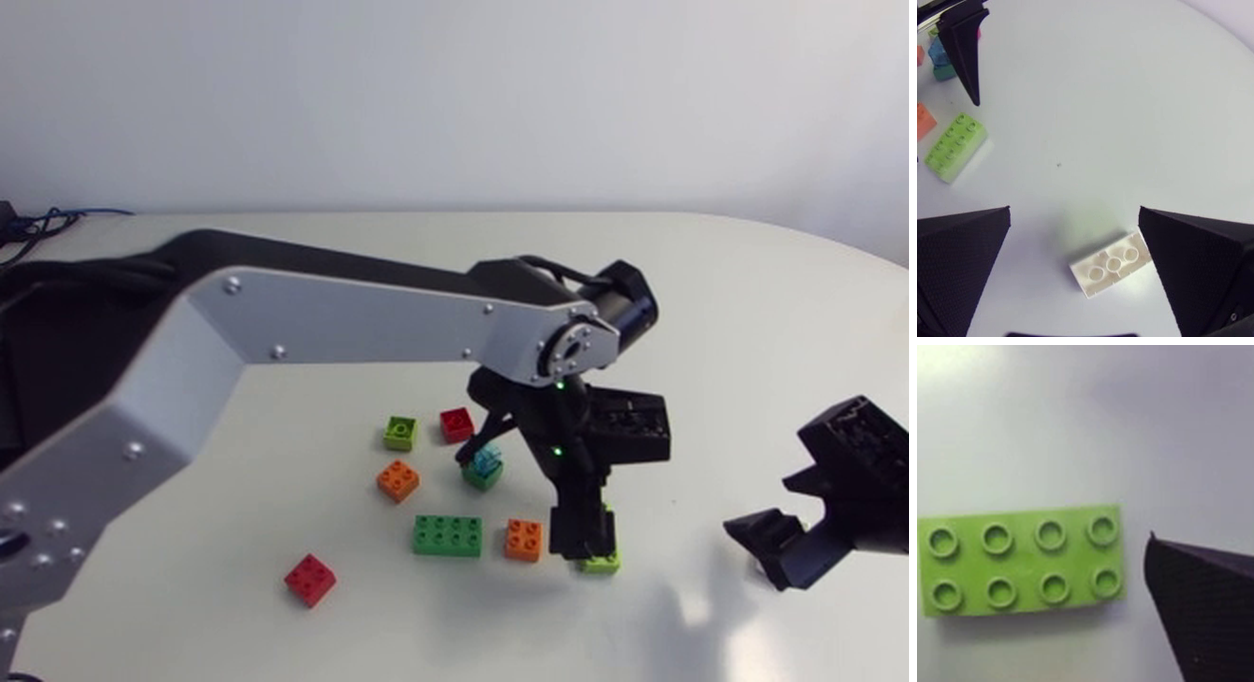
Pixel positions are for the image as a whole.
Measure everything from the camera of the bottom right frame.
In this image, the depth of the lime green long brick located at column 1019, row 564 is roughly 13.1 cm.
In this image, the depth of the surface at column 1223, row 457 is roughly 17.2 cm.
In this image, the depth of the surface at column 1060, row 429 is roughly 16.1 cm.
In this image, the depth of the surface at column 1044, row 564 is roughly 13.3 cm.
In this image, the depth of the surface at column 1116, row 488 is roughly 16.2 cm.
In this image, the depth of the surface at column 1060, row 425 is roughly 16.1 cm.
